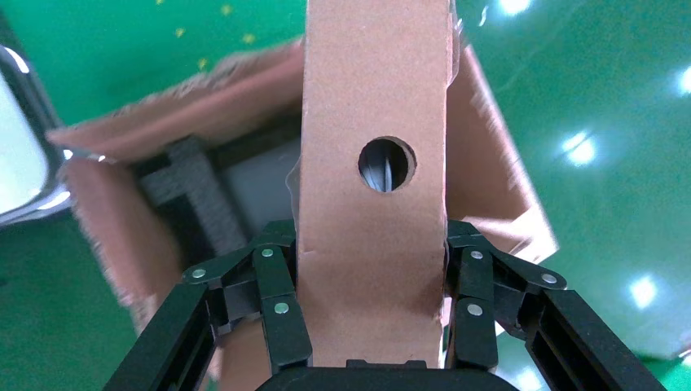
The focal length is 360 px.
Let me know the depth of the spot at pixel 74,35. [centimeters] 49.7 cm.
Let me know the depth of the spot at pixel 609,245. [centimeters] 67.4 cm.
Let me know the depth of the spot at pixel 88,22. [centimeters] 49.9 cm.
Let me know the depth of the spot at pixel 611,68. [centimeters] 64.8 cm.
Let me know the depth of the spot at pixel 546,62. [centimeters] 62.7 cm.
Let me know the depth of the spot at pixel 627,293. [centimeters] 69.0 cm.
